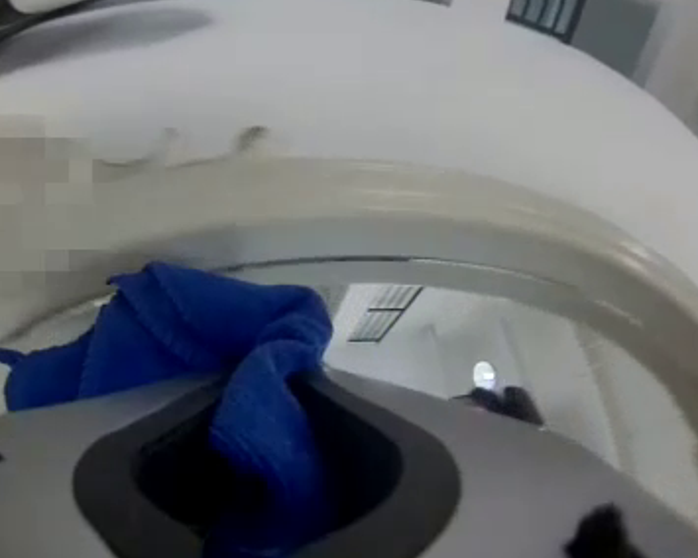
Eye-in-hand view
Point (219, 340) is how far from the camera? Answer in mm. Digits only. 101
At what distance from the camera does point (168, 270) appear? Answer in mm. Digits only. 101
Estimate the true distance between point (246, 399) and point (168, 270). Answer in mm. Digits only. 58
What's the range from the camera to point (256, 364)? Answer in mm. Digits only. 94
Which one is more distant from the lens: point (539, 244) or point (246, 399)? point (539, 244)
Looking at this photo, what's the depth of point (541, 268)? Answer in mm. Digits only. 182
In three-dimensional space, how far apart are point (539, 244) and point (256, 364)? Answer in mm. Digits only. 167
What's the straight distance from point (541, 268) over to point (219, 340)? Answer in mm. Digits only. 187
